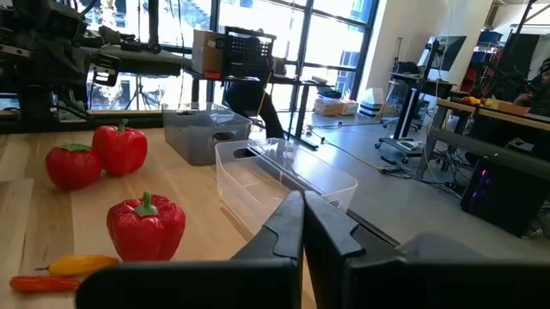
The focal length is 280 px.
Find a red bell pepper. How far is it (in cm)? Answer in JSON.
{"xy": [73, 163], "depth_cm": 38.1}
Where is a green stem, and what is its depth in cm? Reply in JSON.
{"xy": [146, 209], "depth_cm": 27.3}
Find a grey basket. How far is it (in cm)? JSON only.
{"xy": [207, 131], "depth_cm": 51.6}
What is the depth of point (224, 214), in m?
0.410
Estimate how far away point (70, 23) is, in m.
0.454
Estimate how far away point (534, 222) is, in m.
2.421
